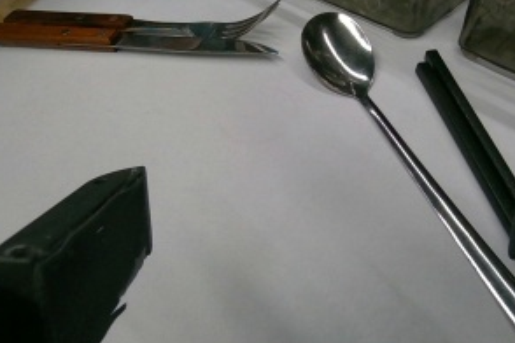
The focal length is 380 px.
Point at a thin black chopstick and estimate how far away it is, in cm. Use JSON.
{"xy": [498, 182], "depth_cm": 14.5}
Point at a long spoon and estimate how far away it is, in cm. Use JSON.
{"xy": [335, 44], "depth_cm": 19.5}
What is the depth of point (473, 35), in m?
0.189
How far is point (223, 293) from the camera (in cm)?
13.3
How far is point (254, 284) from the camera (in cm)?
13.4
